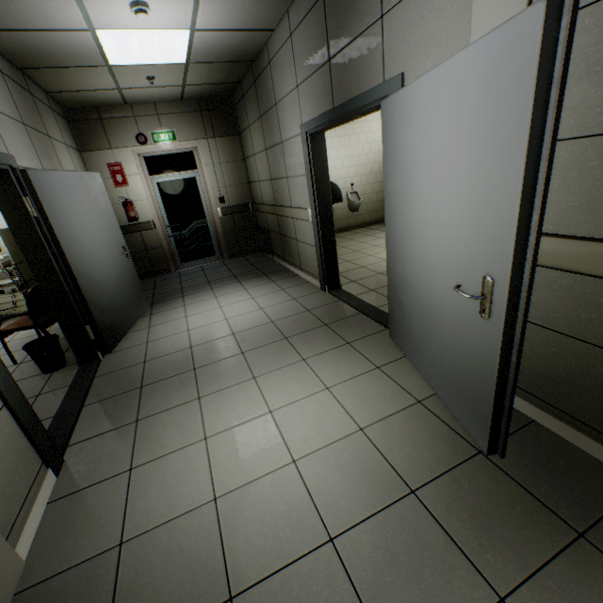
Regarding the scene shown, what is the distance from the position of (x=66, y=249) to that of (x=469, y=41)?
12.5ft

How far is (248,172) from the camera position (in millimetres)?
6672

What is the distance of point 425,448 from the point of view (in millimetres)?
1862

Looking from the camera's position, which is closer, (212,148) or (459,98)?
(459,98)

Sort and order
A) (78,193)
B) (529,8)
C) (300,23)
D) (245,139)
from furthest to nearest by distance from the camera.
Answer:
(245,139) → (78,193) → (300,23) → (529,8)

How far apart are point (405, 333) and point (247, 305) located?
8.15 feet

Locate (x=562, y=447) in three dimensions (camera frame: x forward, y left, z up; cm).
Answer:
(174, -150, -84)

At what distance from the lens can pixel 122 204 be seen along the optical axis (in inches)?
238

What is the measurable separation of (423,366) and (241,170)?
6112mm

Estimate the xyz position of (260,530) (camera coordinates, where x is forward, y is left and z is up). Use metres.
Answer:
(1.56, 0.21, -1.19)

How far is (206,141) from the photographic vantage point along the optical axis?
6.38 m

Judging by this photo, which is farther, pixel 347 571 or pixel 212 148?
pixel 212 148

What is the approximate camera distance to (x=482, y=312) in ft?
4.91

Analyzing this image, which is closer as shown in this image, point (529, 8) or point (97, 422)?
point (529, 8)

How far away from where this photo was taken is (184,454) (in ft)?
6.84

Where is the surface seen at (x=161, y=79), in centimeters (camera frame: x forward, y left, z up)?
(470, 218, 346)

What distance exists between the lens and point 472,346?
1667 mm

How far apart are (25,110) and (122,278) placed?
2154mm

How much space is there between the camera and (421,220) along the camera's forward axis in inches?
77.6

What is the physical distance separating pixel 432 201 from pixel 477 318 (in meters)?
0.74

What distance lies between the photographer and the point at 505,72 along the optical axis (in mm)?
1141

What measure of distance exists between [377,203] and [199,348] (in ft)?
22.4

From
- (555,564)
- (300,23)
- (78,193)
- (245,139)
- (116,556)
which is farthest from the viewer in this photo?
(245,139)
